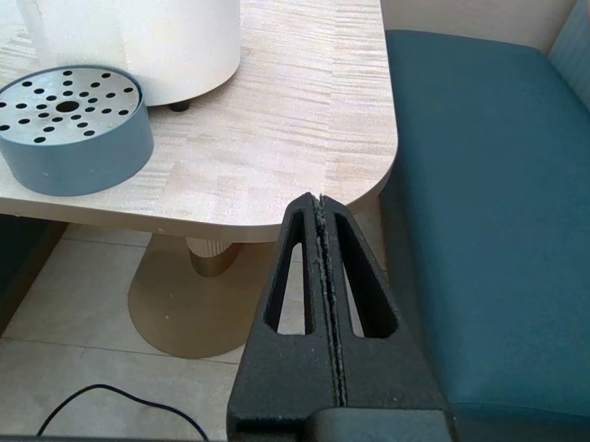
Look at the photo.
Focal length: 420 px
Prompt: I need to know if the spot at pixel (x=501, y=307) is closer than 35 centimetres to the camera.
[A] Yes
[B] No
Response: B

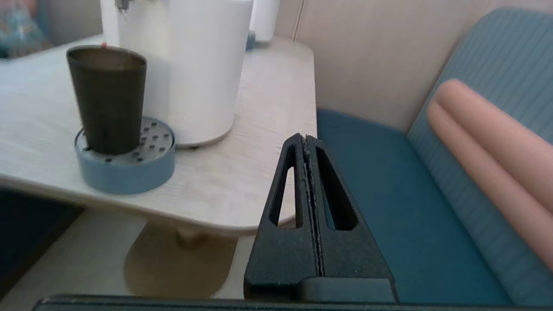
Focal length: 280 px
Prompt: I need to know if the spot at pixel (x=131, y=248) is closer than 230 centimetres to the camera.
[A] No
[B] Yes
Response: B

